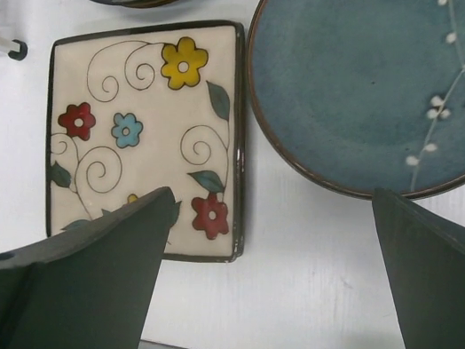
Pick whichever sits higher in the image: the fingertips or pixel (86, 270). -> the fingertips
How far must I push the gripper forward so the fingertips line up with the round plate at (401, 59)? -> 151 mm
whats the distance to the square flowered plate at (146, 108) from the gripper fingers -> 238 mm
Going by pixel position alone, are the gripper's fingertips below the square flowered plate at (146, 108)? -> yes
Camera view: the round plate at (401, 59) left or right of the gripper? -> right
